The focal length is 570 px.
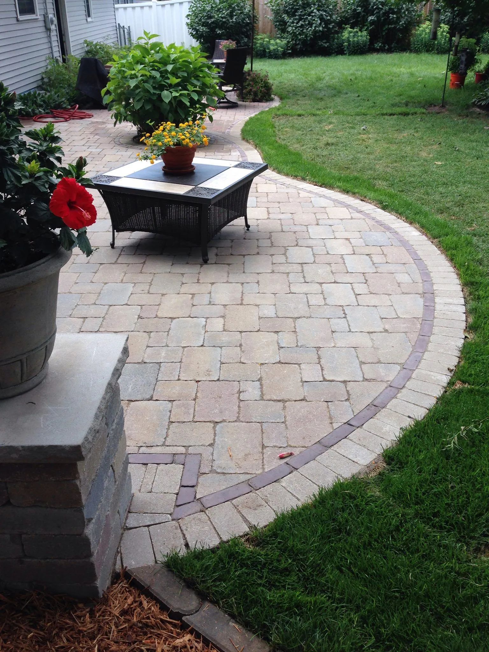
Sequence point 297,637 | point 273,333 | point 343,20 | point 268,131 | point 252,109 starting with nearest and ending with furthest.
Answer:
1. point 297,637
2. point 273,333
3. point 268,131
4. point 252,109
5. point 343,20

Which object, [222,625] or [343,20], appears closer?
[222,625]

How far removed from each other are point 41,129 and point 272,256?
3.17 m

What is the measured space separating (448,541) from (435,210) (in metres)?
4.33

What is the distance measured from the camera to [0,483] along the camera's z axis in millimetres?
1718

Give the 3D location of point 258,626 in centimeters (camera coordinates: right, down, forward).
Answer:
(5, 98, 187)

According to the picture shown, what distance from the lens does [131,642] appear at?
1.84m

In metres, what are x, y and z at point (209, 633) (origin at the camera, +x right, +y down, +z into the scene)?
(-0.12, 1.00, 1.85)

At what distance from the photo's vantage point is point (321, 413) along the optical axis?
296 cm

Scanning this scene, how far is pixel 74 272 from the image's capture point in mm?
4566

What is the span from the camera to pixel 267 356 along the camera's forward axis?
136 inches

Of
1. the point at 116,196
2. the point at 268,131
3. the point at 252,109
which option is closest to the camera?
the point at 116,196

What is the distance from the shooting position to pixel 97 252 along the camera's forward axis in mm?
4926

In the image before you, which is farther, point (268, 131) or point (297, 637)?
point (268, 131)

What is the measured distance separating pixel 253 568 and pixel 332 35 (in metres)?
18.9

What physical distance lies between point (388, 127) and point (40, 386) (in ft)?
28.9

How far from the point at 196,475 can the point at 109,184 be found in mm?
2901

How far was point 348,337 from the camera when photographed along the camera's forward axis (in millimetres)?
3662

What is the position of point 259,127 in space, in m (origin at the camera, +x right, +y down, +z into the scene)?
(0.24, -3.15, 9.10)

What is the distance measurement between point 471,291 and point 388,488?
2268 mm

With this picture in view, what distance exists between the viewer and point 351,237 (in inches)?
204

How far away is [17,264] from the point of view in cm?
162

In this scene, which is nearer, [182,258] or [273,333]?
[273,333]
